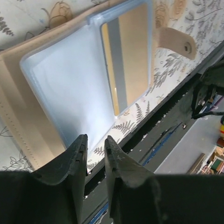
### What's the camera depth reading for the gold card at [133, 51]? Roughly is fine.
roughly 17 cm

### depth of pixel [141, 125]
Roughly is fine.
roughly 28 cm

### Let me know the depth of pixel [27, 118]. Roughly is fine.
roughly 13 cm

